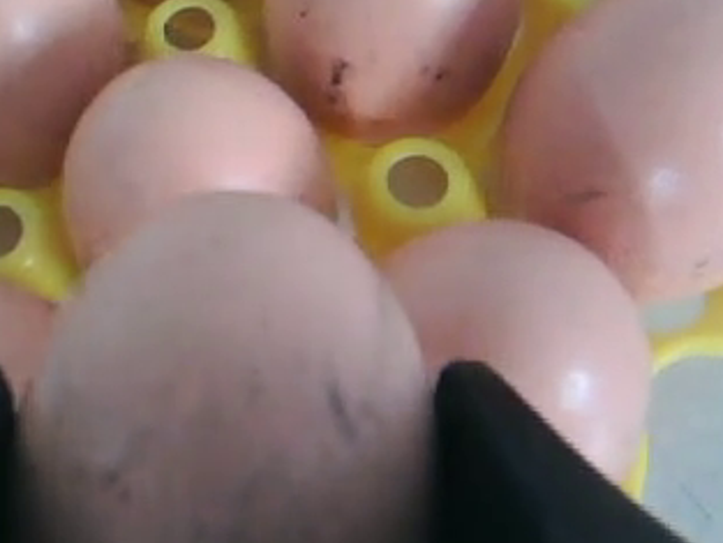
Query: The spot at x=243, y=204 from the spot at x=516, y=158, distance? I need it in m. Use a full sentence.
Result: The estimated distance from the spot at x=516, y=158 to the spot at x=243, y=204 is 0.082 m.
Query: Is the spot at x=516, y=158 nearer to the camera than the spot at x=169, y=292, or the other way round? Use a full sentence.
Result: Of the spot at x=169, y=292 and the spot at x=516, y=158, nearest the camera position is the spot at x=169, y=292.
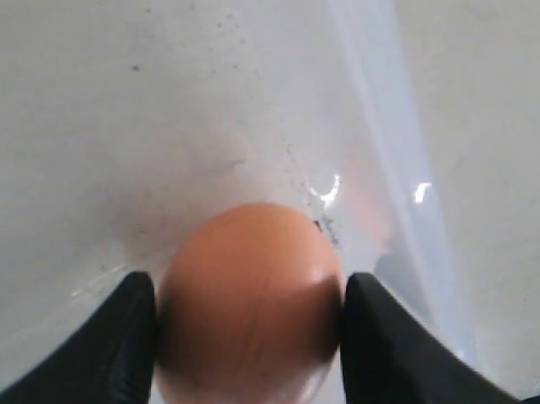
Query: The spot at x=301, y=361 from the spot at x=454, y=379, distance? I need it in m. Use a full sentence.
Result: The estimated distance from the spot at x=454, y=379 to the spot at x=301, y=361 is 0.034 m.
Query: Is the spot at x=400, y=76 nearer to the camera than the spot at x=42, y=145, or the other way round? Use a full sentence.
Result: Of the spot at x=42, y=145 and the spot at x=400, y=76, nearest the camera position is the spot at x=42, y=145.
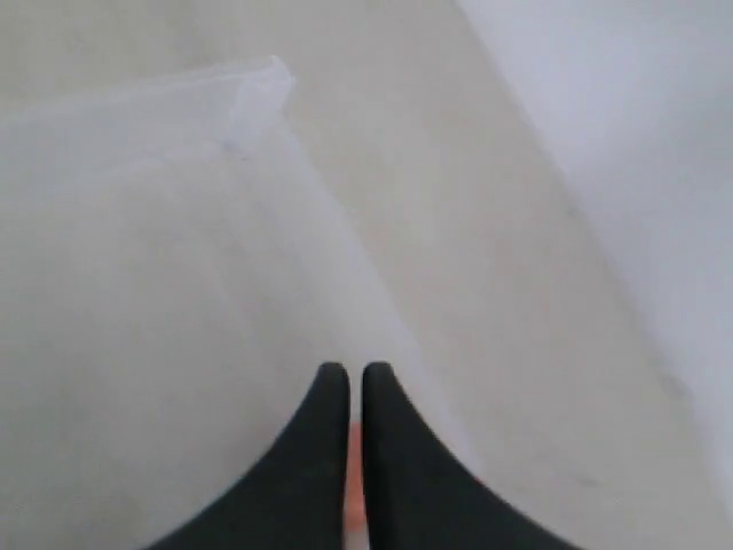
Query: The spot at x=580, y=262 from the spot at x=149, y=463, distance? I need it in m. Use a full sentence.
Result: The estimated distance from the spot at x=149, y=463 to the spot at x=580, y=262 is 0.342 m.
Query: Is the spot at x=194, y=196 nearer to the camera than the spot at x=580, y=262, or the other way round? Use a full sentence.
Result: Of the spot at x=580, y=262 and the spot at x=194, y=196, nearest the camera position is the spot at x=194, y=196.
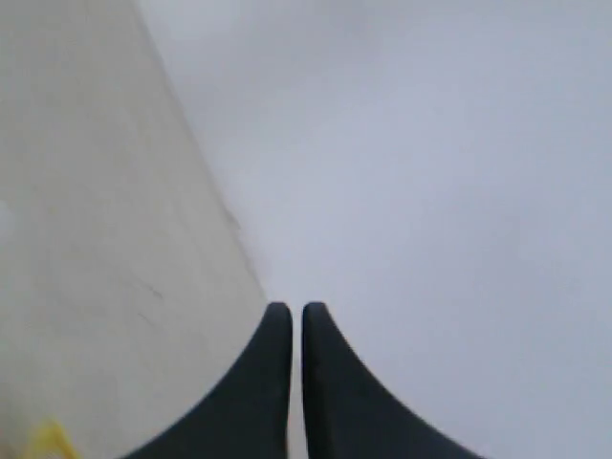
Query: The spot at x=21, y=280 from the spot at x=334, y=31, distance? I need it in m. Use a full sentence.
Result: The estimated distance from the spot at x=334, y=31 to the spot at x=21, y=280 is 0.270 m.
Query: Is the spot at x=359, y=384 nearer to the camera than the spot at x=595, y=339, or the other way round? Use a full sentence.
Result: Of the spot at x=595, y=339 and the spot at x=359, y=384, nearest the camera position is the spot at x=359, y=384.
